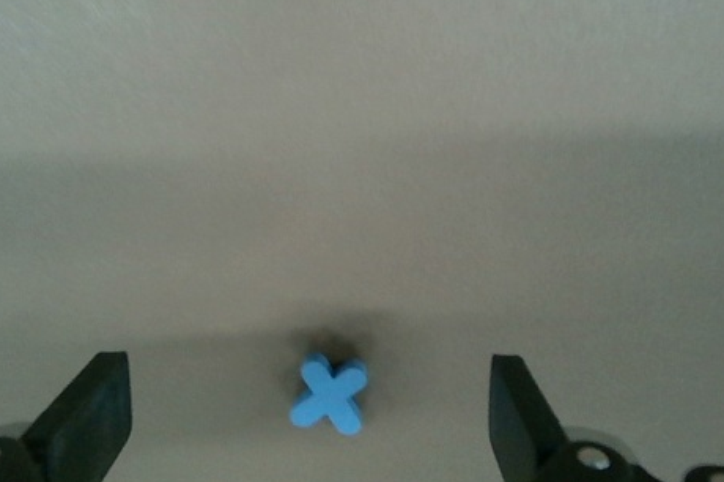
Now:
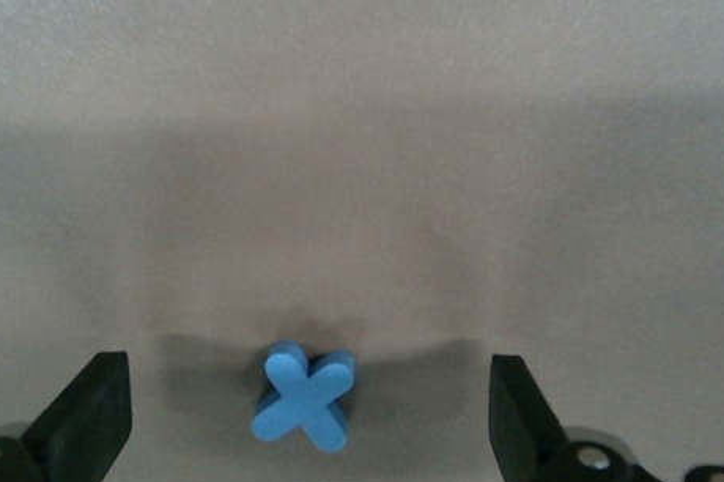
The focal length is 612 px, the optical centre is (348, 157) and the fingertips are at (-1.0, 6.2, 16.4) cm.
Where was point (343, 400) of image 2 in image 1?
[358, 395]
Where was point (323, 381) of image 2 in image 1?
[344, 381]
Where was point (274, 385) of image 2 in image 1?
[307, 384]
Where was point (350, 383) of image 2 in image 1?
[364, 382]
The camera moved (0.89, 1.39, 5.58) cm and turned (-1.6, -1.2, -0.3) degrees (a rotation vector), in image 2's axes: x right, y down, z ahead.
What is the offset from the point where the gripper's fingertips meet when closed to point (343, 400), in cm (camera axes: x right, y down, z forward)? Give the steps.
In image 1: (358, 395)
Lens distortion: small, but the parallax is too slight for a reliable depth
Depth ≈ 15.9 cm
Right of the camera = (x − centre x) × depth / focal length = (343 − 348) × 15.9 / 612 = -0.1 cm
Down from the camera = (y − centre y) × depth / focal length = (400 − 157) × 15.9 / 612 = 6.3 cm
From the fingertips = (right, down, depth) − fingertips = (-0.1, 6.3, 15.9) − (-1.0, 6.2, 16.4) = (0.9, 0.1, -0.5) cm
Between the fingers? yes
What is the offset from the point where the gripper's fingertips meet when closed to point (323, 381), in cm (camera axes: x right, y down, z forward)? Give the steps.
In image 1: (344, 381)
Lens distortion: small
Without the rotation = (344, 381) rotated by (1.6, 1.2, 0.3) degrees = (356, 362)
Parallax in x = 356 − 323 = 33 px
Pixels from centre = 356 − 348 = 8 px
Depth = (focal length × move right − pixels from centre × move ahead) / parallax = (612 × 0.89 − 8 × 5.58) / 33 = (544.68 − 44.64) / 33 = 500.04 / 33 = 15.2 cm
Right of the camera = (x − centre x) × depth / focal length = (323 − 348) × 15.2 / 612 = -0.6 cm
Down from the camera = (y − centre y) × depth / focal length = (381 − 157) × 15.2 / 612 = 5.6 cm
From the fingertips = (right, down, depth) − fingertips = (-0.6, 5.6, 15.2) − (-1.0, 6.2, 16.4) = (0.4, -0.6, -1.2) cm
Between the fingers? yes
